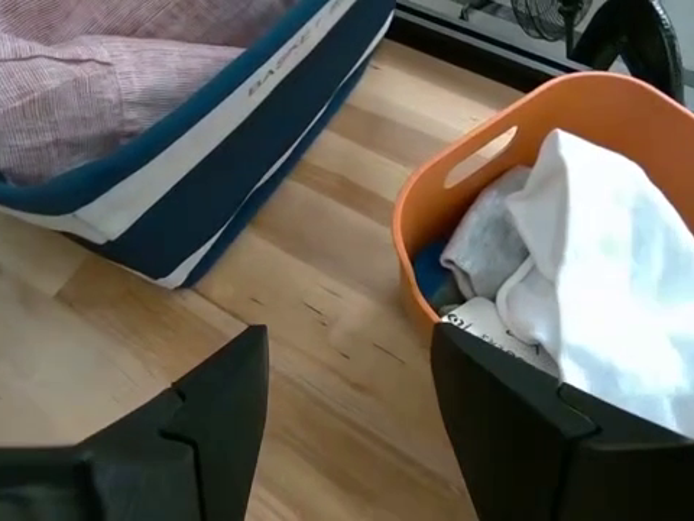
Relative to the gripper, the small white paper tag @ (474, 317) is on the right.
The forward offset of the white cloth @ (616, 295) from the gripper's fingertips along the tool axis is 7.1 cm.
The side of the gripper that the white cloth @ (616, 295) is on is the right.
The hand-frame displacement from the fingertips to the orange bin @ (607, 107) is 12.6 cm right, 4.6 cm up and 13.1 cm forward.
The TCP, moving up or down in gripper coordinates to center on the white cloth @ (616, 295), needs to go 2.1 cm down.
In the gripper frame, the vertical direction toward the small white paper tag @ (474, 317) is down.
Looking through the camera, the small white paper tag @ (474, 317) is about 19.8 cm away.
